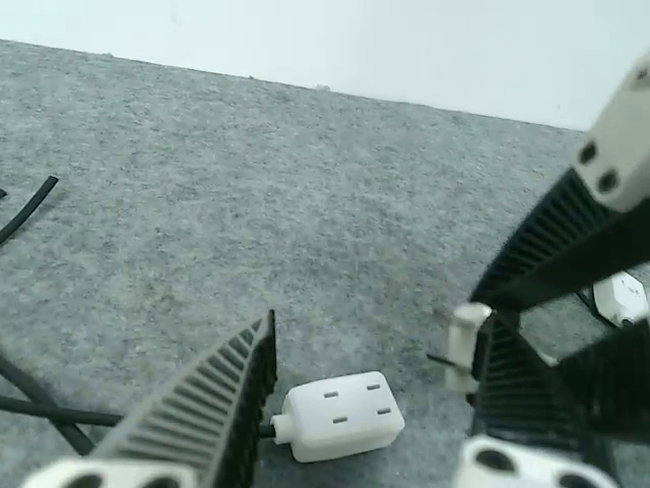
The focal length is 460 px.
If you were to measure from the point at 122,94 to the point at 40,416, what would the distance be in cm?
26.3

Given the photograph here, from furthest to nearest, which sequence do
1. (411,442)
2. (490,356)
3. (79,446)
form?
(411,442)
(79,446)
(490,356)

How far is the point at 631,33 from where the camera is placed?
0.492 meters

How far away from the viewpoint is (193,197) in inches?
11.59

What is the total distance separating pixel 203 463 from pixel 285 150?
0.307m

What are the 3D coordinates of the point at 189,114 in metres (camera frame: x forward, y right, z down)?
(0.363, -0.105, -0.103)

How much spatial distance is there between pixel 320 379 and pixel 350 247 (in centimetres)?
10.2

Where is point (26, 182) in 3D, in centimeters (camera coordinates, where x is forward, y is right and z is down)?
(26.4, -17.0, -3.6)

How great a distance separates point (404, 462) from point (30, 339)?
17.4 cm

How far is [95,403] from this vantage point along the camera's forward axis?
0.189 meters

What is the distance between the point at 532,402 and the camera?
3.38 inches

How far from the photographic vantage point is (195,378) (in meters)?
0.096

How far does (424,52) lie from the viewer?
456 mm

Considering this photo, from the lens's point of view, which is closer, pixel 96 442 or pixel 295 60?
pixel 96 442

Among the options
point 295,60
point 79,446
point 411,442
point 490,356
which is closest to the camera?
point 490,356

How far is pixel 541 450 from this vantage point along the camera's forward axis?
0.074m

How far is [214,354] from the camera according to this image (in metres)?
0.105

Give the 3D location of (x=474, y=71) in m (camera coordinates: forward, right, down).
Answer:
(0.484, 0.160, -0.182)

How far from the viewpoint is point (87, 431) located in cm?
17.9

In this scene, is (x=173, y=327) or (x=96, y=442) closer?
(x=96, y=442)

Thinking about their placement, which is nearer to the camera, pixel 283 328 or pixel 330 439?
pixel 330 439

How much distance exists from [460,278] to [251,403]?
0.241 metres

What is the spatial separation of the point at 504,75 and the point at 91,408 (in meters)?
0.490
